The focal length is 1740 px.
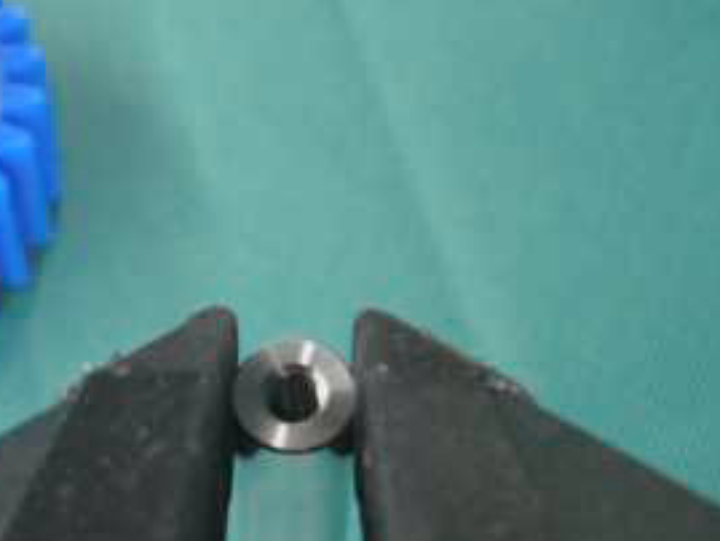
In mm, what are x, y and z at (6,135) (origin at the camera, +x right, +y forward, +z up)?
(-59, 289, 23)

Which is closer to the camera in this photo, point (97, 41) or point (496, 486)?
point (496, 486)

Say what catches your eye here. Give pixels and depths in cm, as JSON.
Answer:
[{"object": "shaft", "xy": [301, 392], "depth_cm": 14.7}]

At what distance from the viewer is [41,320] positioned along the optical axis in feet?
1.002

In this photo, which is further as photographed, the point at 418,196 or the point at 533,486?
the point at 418,196

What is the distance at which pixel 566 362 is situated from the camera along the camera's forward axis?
305 millimetres

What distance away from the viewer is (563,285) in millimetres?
314

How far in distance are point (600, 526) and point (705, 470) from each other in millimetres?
197

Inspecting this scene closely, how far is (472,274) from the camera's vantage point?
31.4 centimetres

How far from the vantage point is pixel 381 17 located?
345 millimetres

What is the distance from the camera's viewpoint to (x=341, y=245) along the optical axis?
0.316 m

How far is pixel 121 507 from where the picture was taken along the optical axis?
105mm

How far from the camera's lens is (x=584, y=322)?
0.310 m

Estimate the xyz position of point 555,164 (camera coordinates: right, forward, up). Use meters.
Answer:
(0.037, 0.328, 0.020)

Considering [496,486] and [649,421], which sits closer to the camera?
[496,486]

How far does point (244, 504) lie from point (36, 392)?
0.149 m

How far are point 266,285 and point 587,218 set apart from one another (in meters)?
0.061

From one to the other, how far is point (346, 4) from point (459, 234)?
5.8cm
